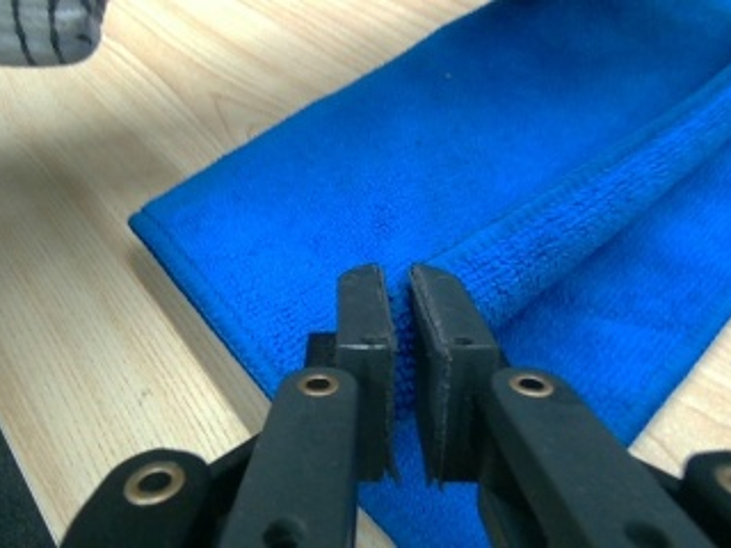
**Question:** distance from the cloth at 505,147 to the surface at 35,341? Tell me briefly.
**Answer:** The cloth at 505,147 and the surface at 35,341 are 17.6 cm apart.

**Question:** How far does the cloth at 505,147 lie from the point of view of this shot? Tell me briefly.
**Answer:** Looking through the camera, the cloth at 505,147 is about 19.0 cm away.

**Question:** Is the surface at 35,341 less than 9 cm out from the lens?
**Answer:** No.

